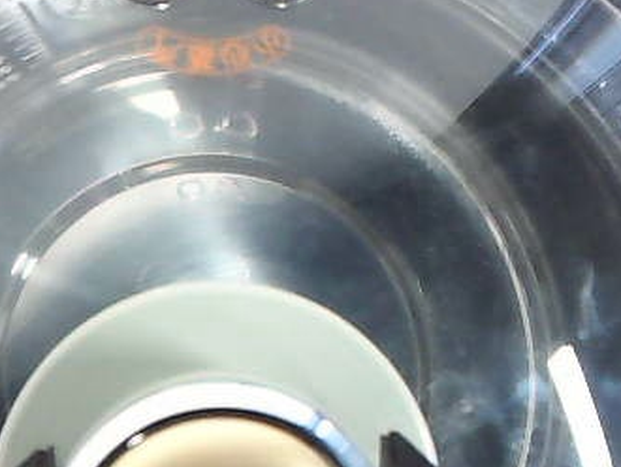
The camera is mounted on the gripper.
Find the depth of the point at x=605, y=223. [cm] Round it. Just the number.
21
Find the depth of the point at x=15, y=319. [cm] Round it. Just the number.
26
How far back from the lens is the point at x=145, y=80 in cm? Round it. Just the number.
22
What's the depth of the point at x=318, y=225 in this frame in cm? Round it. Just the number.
28
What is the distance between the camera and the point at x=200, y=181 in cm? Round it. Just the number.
27
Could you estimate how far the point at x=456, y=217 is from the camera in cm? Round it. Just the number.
27
